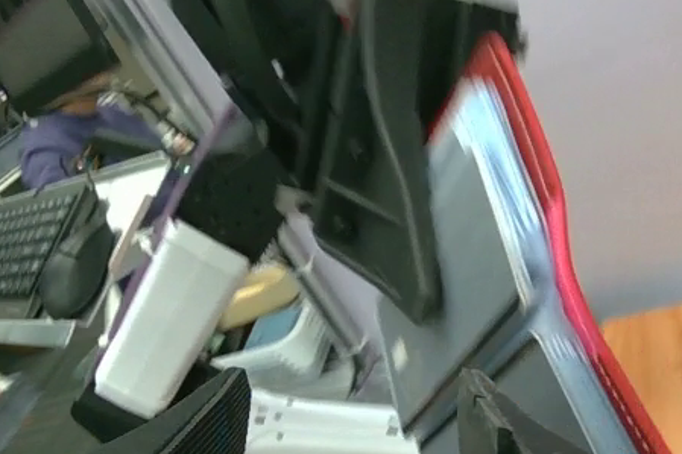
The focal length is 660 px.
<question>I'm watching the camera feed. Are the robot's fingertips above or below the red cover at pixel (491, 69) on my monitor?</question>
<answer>below</answer>
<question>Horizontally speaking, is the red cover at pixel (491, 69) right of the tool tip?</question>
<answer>yes</answer>
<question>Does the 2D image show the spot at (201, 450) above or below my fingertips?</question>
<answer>below</answer>
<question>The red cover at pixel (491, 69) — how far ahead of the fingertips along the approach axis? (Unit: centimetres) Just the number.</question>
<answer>9.4</answer>
